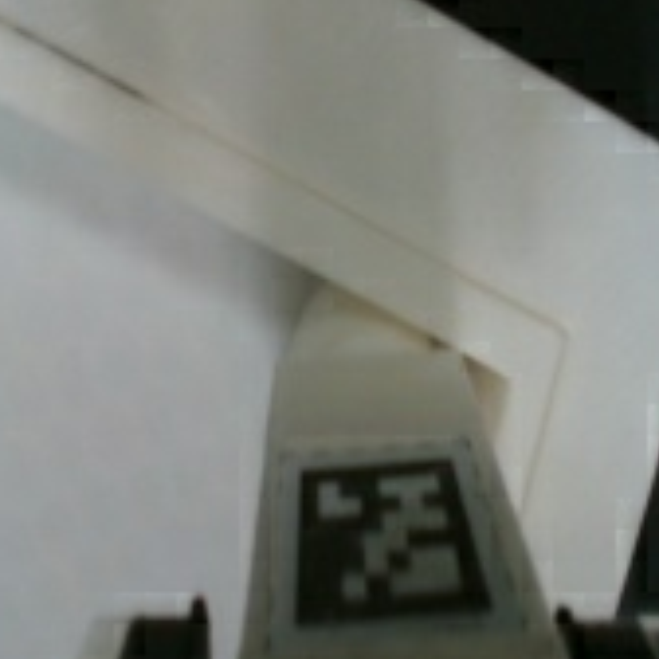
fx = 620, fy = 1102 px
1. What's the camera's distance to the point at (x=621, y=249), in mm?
~102 mm
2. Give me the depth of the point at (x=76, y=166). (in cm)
~12.3 cm
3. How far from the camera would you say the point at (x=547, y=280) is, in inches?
~4.0 in
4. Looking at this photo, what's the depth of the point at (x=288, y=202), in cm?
~9.9 cm
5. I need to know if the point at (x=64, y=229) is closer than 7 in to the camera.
yep
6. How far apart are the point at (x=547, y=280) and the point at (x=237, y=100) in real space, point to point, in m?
~0.053 m
